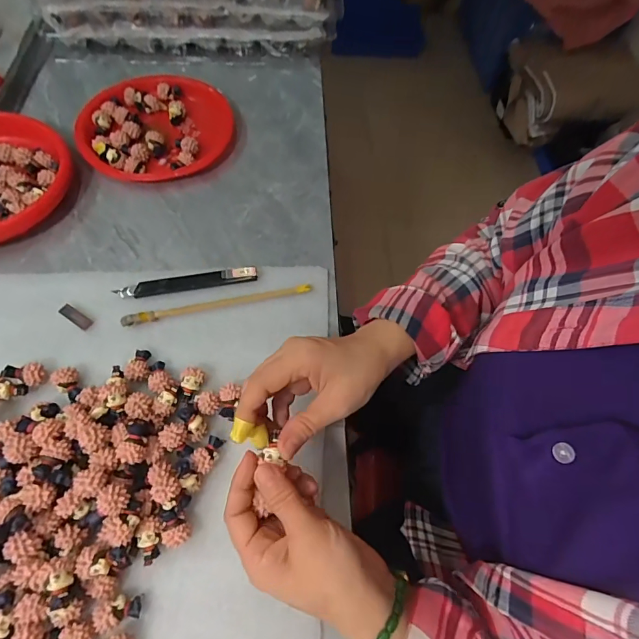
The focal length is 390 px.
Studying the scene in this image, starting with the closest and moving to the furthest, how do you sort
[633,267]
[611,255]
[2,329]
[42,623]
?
[633,267], [611,255], [42,623], [2,329]

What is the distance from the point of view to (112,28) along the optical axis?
561 millimetres

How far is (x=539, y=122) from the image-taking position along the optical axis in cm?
153.8

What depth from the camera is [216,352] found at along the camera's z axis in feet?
1.23

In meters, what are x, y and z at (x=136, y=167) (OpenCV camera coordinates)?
(-0.218, -0.182, 0.470)

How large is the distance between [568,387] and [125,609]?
12.90 inches

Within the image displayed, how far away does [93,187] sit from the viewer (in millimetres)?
475

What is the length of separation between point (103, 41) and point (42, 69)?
0.318 ft

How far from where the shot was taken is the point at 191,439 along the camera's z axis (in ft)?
1.08

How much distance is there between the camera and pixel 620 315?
208 mm

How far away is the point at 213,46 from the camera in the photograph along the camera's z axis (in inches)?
23.58

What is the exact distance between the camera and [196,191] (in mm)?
463

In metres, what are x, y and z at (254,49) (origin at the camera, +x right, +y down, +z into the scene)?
(-0.099, -0.409, 0.596)

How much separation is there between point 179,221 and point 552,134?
5.656 feet

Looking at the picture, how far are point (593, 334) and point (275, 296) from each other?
0.884ft

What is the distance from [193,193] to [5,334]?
238mm

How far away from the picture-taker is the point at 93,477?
0.928ft

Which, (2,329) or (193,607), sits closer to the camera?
(193,607)

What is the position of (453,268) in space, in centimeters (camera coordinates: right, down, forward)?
(12.2, -4.6, 35.7)

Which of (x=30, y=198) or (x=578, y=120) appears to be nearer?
(x=30, y=198)

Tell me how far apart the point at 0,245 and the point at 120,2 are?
15.05 inches

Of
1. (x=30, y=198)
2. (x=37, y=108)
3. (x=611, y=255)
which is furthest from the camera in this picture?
(x=37, y=108)

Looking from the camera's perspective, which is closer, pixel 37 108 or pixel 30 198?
pixel 30 198
